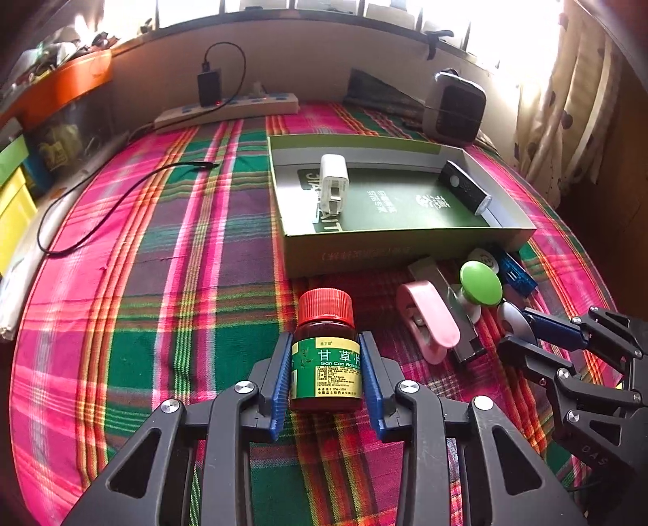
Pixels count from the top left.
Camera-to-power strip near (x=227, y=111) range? about 330 millimeters
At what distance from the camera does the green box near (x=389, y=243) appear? about 146 millimeters
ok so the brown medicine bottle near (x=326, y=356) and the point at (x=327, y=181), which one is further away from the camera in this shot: the point at (x=327, y=181)
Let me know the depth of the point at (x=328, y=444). about 100 millimeters
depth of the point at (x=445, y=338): about 116 millimeters
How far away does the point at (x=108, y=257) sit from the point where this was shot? about 150 millimeters
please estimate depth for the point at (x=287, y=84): about 403 millimeters
